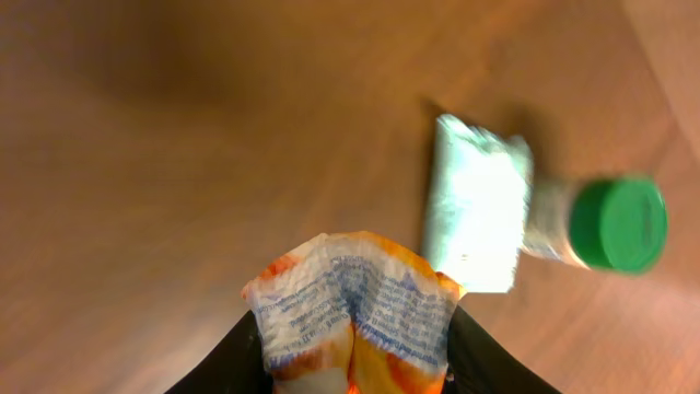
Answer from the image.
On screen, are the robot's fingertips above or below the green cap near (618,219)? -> below
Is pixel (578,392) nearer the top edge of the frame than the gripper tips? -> no
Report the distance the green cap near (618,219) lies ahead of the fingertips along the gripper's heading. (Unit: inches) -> 5
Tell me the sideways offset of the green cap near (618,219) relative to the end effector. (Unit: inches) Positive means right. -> +7
